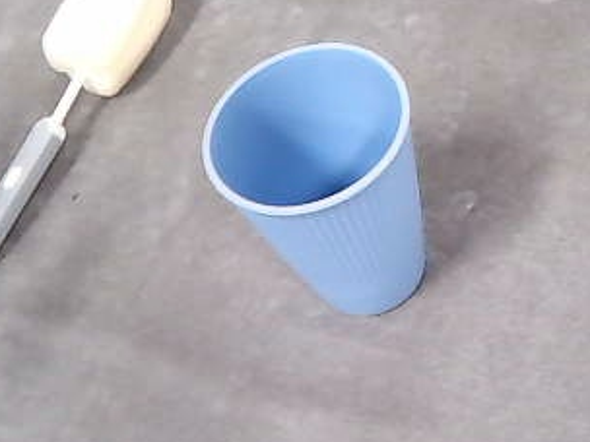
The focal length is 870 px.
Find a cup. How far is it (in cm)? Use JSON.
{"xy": [307, 144], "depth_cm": 38.9}
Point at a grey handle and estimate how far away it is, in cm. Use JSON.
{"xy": [43, 140], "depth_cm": 50.5}
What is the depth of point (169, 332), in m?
0.44
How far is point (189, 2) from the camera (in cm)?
55.1
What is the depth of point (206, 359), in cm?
42.6
